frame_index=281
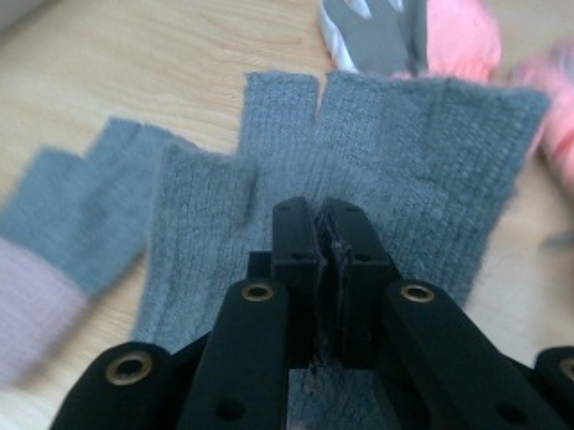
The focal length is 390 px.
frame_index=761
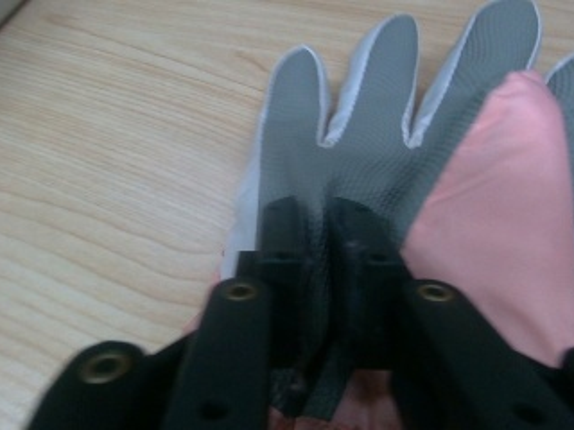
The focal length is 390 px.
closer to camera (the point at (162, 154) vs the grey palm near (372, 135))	the grey palm near (372, 135)
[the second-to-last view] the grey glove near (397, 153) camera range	12 centimeters
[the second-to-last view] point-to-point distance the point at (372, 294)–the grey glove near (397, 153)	6 centimeters
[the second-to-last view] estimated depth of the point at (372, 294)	8 centimeters
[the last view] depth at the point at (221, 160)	16 centimeters
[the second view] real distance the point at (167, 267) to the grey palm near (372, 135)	8 centimeters
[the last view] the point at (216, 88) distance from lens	18 centimeters
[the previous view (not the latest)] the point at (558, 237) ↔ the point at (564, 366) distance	18 centimeters
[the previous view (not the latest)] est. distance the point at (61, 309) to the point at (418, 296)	17 centimeters
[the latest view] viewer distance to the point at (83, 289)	14 centimeters
